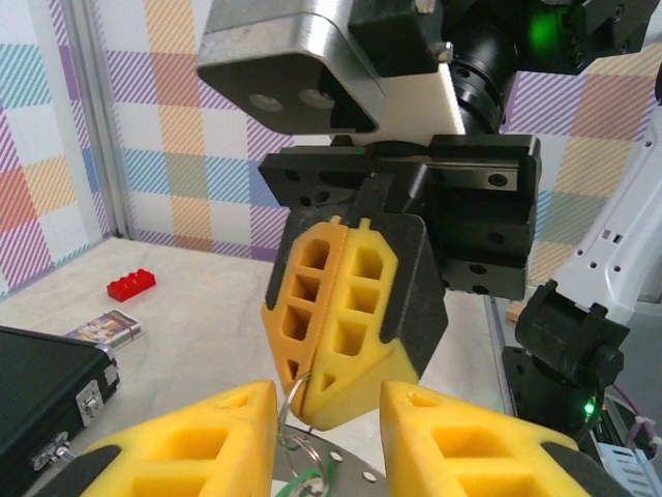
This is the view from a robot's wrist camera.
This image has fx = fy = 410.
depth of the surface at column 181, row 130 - 0.764 metres
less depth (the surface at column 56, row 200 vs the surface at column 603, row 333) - the surface at column 603, row 333
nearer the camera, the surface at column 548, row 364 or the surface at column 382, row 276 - the surface at column 382, row 276
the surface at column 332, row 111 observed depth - 0.109 metres
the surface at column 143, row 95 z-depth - 0.751 metres
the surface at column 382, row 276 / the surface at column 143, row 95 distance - 0.779 metres
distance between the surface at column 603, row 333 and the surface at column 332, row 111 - 0.371 metres
